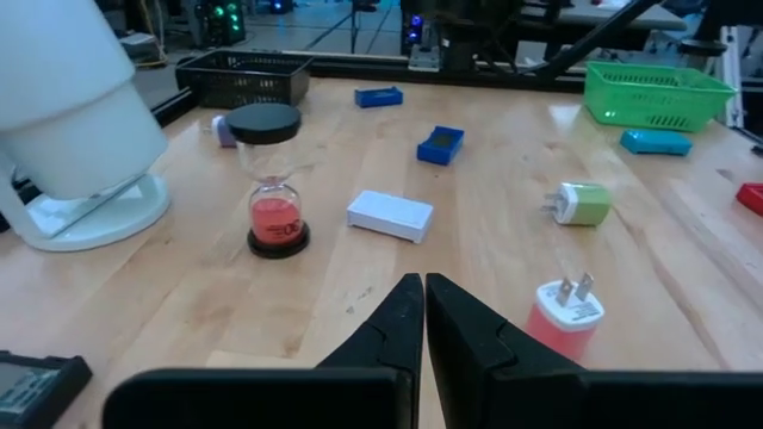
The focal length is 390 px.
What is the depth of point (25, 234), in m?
0.264
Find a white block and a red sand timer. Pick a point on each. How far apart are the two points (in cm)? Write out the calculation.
White block: pixel (390, 215), depth ~ 29.5 cm
Red sand timer: pixel (264, 124), depth ~ 22.7 cm
Offset across the image ~ 9.2 cm
Depth offset = 29.5 - 22.7 = 6.8 cm
Straight-line distance = sqrt(offset across the image**2 + depth offset**2) = sqrt(9.2**2 + 6.8**2) = 11.4 cm
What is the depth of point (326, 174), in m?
0.376
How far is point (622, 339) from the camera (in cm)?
22.5
